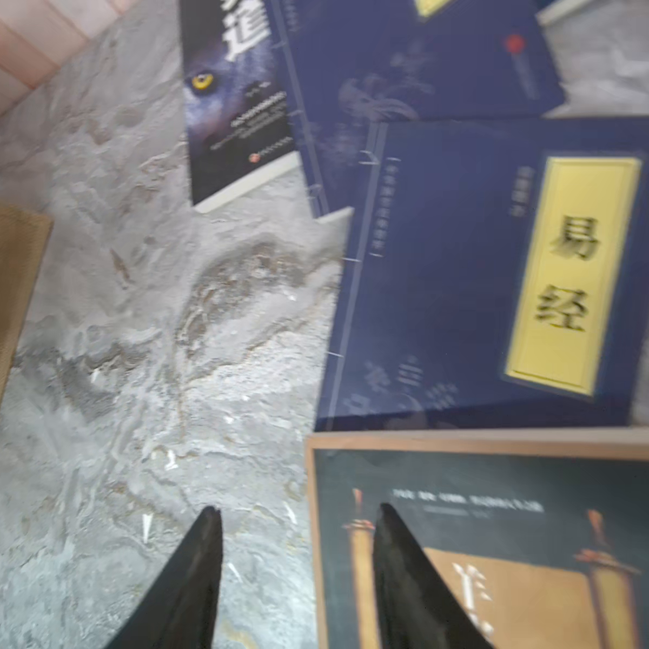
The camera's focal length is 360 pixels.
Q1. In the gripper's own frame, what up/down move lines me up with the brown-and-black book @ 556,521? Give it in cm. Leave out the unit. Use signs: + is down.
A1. 4.0

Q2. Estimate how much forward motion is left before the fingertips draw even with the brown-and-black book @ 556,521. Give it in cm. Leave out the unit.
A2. 3.2

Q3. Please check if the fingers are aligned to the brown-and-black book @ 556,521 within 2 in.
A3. No

